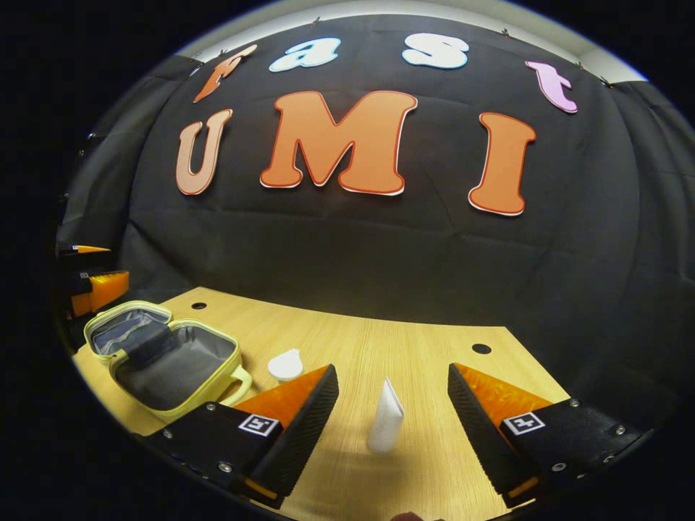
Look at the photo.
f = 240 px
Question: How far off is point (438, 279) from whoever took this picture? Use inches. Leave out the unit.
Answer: 21.0

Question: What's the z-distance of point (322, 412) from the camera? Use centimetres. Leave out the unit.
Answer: 10.5

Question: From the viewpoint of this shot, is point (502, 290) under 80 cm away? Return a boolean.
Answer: true

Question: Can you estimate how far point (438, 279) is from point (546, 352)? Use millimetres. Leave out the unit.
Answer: 558

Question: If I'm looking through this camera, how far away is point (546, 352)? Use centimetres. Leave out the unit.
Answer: 52.4

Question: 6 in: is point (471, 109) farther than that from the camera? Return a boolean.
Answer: true

